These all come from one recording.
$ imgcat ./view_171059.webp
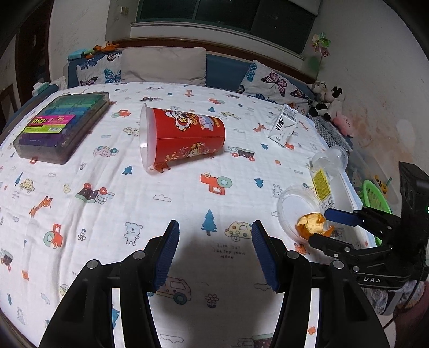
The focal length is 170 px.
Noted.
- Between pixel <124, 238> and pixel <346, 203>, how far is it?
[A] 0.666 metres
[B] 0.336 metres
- [B]
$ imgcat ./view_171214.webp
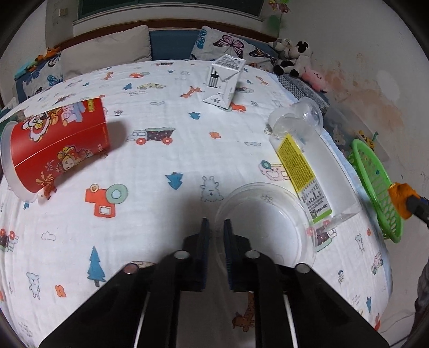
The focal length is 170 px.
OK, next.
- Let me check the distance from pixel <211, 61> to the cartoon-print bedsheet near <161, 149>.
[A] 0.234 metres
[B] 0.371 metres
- [B]
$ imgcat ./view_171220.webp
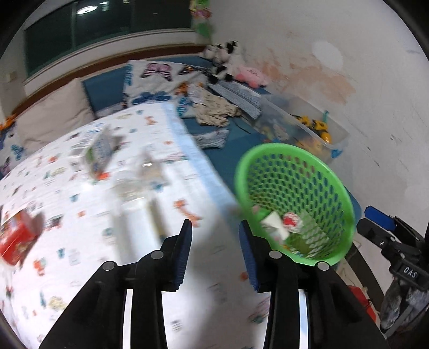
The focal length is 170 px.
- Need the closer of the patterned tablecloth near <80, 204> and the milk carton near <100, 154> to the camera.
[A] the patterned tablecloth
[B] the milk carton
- [A]
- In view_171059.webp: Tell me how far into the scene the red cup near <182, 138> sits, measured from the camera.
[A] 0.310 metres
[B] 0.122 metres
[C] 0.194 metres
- [C]
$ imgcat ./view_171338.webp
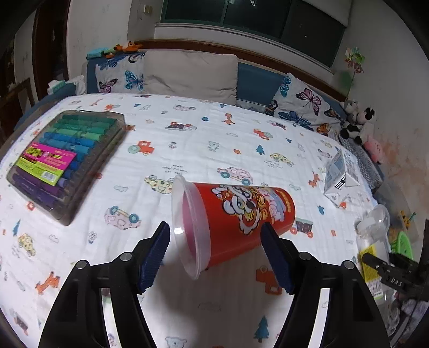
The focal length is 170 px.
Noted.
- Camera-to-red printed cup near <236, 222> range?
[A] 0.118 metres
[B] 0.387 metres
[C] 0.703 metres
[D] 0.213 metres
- [A]
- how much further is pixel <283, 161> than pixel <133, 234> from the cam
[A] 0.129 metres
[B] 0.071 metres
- [A]
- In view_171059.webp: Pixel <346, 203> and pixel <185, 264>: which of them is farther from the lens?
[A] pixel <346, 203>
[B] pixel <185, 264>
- [A]
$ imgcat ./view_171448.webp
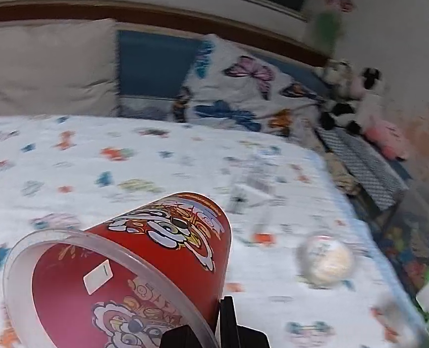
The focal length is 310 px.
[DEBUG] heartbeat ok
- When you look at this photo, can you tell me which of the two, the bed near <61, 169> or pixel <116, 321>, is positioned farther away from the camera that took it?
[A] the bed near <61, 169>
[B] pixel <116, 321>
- [A]
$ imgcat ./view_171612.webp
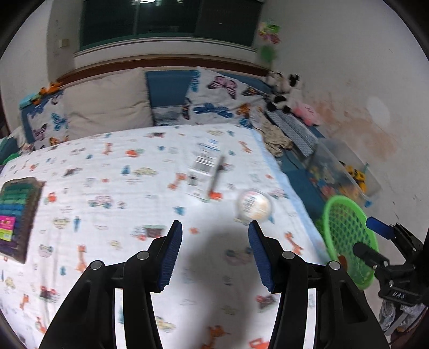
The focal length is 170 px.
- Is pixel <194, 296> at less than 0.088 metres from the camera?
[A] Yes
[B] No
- [B]
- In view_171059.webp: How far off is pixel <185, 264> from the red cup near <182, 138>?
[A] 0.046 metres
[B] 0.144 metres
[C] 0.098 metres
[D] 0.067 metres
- [B]
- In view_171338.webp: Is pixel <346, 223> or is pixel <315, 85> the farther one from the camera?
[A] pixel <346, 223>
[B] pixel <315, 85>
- [B]
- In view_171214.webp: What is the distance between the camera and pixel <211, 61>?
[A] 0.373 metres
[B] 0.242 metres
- [A]
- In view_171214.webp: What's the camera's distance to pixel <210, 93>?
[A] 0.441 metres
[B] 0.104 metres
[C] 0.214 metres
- [C]
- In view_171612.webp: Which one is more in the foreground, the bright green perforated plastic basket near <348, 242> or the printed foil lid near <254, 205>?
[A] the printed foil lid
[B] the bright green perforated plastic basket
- [A]
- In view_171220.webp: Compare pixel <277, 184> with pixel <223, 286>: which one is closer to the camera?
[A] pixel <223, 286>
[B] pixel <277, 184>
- [A]
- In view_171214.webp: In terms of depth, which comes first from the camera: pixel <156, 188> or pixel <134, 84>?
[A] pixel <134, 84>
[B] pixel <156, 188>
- [B]
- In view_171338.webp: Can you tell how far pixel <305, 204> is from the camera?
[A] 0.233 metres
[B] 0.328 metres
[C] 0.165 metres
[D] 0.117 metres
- [A]
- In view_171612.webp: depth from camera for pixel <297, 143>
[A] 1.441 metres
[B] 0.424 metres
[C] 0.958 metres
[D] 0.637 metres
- [C]
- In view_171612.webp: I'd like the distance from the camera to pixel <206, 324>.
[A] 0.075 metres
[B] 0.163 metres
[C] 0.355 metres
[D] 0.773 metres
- [B]
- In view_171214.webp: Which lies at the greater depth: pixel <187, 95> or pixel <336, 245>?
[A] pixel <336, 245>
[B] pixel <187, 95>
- [B]
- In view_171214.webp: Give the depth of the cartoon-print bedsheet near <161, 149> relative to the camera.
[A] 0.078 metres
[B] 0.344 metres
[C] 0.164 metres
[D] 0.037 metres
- [C]
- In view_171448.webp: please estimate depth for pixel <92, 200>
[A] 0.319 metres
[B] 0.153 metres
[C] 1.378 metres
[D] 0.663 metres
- [A]
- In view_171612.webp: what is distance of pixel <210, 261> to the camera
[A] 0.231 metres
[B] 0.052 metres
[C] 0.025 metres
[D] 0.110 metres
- [A]
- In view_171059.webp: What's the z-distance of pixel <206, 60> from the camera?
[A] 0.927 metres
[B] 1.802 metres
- [A]
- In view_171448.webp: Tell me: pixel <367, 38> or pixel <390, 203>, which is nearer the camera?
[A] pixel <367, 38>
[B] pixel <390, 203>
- [B]
